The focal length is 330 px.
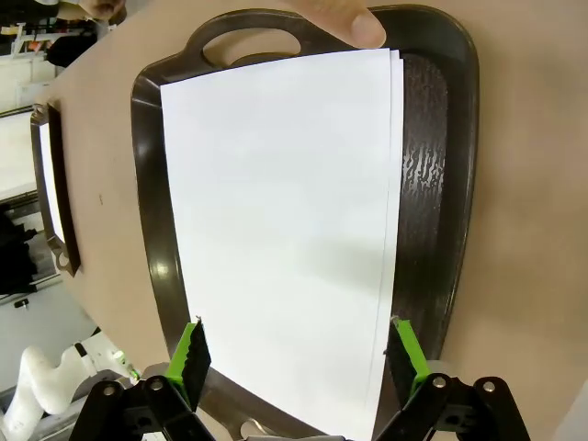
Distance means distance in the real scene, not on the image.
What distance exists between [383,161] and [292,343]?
159 mm

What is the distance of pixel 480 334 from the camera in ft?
0.541

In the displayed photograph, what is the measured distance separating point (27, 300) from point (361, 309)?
15.649ft

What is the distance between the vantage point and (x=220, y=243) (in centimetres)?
27.5

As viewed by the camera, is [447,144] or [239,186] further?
[239,186]

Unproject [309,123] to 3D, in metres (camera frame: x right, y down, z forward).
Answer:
(0.007, -0.063, 0.192)

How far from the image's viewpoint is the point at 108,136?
0.380 meters

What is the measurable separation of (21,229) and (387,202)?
14.378 ft

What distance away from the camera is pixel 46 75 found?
285.6 centimetres

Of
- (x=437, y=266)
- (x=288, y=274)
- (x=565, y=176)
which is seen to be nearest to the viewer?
(x=565, y=176)

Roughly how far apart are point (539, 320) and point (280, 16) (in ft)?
0.713

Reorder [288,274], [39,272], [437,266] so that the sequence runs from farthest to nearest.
[39,272]
[288,274]
[437,266]

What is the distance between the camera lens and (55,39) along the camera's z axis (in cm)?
203.1

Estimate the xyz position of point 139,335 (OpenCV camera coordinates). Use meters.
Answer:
(-0.271, 0.183, 0.504)

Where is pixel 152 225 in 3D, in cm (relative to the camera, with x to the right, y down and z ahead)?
(-14.4, -0.3, 30.9)

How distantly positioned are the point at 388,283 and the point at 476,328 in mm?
60

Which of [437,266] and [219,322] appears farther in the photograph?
[219,322]

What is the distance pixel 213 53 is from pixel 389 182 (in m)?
0.165

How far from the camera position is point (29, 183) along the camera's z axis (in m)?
2.881

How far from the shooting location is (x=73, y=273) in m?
0.621

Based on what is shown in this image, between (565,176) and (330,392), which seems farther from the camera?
(330,392)

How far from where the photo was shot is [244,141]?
0.748ft

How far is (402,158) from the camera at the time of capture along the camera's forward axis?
0.536ft
